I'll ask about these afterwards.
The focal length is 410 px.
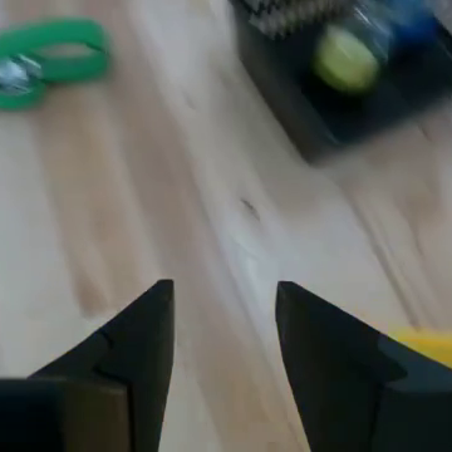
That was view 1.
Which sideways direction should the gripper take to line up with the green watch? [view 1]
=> left
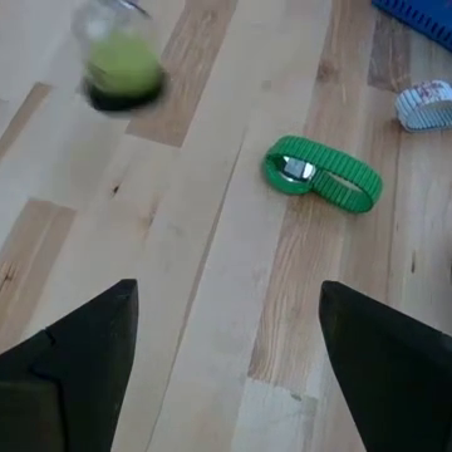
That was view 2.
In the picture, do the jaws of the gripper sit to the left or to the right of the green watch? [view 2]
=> left
